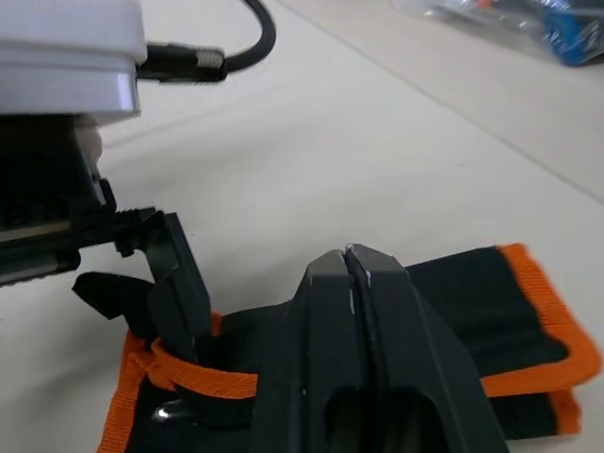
Query: Say the depth of pixel (72,218).
1: 12.8 cm
2: 6.3 cm
Result: 1
Query: Say the depth of pixel (96,216).
1: 13.4 cm
2: 6.7 cm
Result: 1
Query: Say the depth of pixel (399,96).
1: 70.0 cm
2: 32.2 cm
Result: 2
Query: Say the depth of pixel (431,88).
1: 281.1 cm
2: 67.2 cm
3: 137.5 cm
4: 32.9 cm
Result: 4
